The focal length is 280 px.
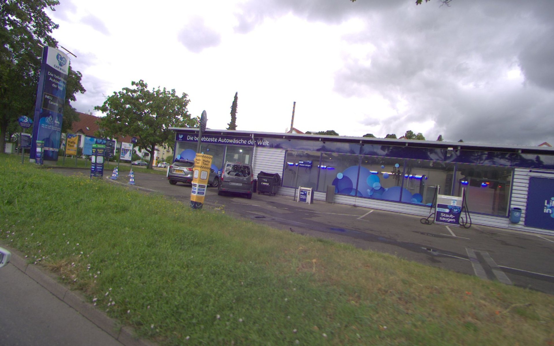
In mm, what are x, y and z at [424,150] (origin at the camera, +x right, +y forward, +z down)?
(8143, 15905, -1613)

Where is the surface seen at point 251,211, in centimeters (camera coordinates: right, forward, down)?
(-98, 1046, 108)

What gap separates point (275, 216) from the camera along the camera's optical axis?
10128 mm

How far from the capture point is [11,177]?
8.55 m

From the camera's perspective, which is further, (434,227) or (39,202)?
(434,227)

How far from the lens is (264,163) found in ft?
65.8

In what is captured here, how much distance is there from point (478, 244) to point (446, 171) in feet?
38.3

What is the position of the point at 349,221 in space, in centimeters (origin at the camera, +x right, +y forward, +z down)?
(278, 1111, 154)

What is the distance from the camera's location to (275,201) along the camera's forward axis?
1601 centimetres

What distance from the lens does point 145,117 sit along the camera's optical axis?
1157 inches

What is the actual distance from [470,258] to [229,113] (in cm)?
4810

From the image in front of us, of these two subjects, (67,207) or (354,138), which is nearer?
(67,207)

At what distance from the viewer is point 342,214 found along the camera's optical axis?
1334cm

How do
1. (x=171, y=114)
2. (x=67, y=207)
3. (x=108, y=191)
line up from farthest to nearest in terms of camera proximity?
1. (x=171, y=114)
2. (x=108, y=191)
3. (x=67, y=207)

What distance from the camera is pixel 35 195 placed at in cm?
629

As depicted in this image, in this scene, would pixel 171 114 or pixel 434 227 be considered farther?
pixel 171 114

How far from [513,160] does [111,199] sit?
17460 millimetres

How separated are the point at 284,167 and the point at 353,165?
4681 millimetres

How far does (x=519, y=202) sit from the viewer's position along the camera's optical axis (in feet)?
46.1

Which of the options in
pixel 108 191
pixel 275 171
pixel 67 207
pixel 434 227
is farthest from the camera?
pixel 275 171

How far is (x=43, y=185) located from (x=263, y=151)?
46.1ft

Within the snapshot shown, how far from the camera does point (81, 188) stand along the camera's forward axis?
7.58 meters

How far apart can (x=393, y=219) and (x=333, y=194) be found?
4.55 metres
